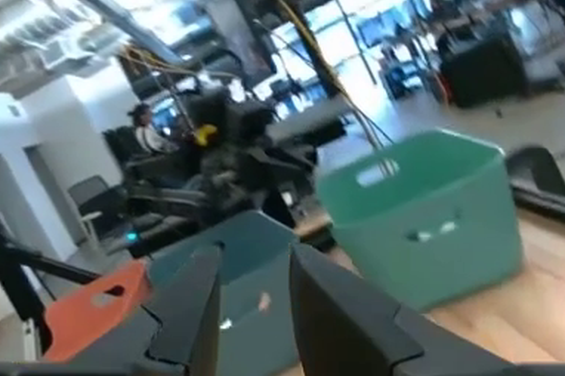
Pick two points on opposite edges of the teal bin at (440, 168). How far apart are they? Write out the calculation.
Physical size ≈ 16.7 cm
Edges: (345, 251), (510, 189)
Size in pixels = √((510 − 345)² + (251 − 189)²) = 176 px
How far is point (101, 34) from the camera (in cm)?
517.1
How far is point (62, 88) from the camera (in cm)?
543.4
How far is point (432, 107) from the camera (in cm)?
494.1
